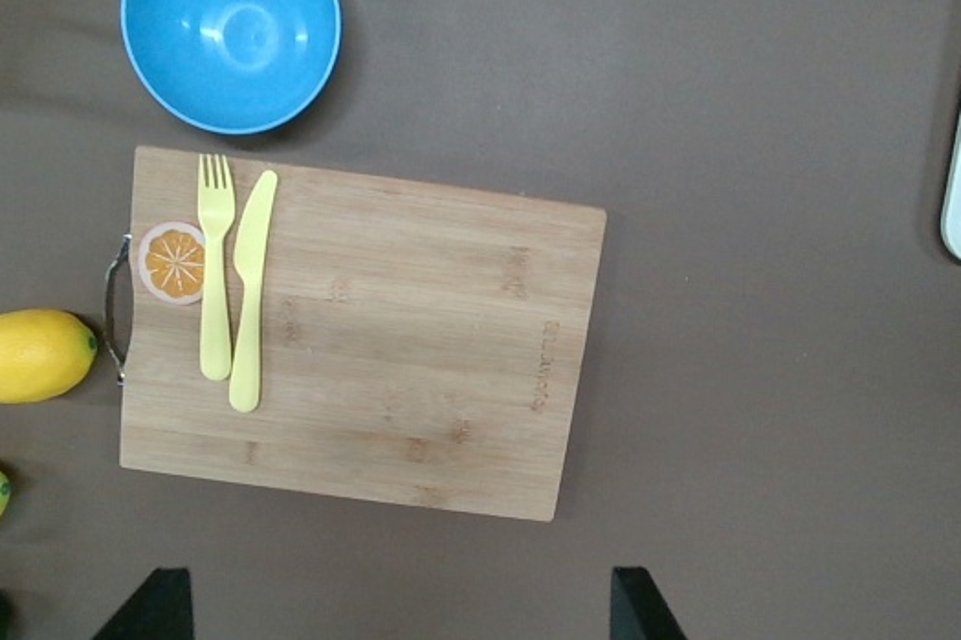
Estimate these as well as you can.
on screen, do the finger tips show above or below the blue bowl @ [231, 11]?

The finger tips appear below the blue bowl @ [231, 11] in the photo.

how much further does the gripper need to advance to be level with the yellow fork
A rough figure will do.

About 34 centimeters.

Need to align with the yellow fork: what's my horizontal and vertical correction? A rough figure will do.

15 centimeters left, 6 centimeters up.

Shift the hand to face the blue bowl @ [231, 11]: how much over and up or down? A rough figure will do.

13 centimeters left, 24 centimeters up.

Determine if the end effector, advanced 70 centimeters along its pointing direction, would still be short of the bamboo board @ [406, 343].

Nope.

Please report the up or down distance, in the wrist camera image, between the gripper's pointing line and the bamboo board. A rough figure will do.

1 centimeter up.

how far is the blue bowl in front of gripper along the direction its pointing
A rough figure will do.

About 33 centimeters.

